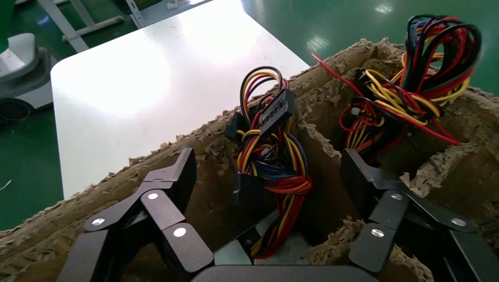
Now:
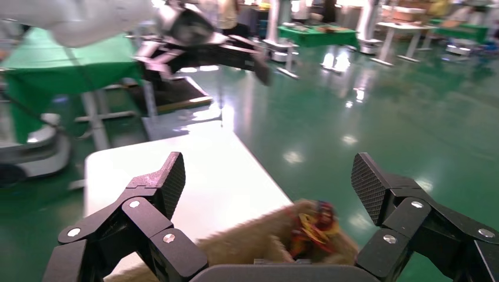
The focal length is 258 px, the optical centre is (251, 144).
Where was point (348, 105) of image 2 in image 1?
out of view
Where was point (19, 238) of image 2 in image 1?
[47, 169]
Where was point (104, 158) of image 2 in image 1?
[71, 67]
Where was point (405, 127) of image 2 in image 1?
out of view
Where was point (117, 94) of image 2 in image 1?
[98, 0]
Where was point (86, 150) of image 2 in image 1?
hidden
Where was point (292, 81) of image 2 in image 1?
out of view
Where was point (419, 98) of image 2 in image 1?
out of view
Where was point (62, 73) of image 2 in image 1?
out of view
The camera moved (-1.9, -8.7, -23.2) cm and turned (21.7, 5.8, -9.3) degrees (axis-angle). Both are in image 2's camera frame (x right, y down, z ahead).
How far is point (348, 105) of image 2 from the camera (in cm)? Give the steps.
In image 1: out of view, so can't triangulate
Estimated depth ≈ 294.6 cm
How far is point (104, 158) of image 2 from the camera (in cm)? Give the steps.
In image 1: (71, 67)
Lens distortion: small
With the camera's turn undone = (71, 67) rotated by (-21.7, -5.8, 9.3) degrees = (50, 134)
Shift in x = 50 − 104 = -54 px
Pixels from centre = 50 − 251 = -201 px
Depth = (focal length × move right − pixels from centre × move ahead) / shift = (258 × (-1.9) − (-201) × (-23.2)) / (-54) = (-490.2 − 4663.2) / (-54) = -5153.4 / (-54) = 95.4 cm
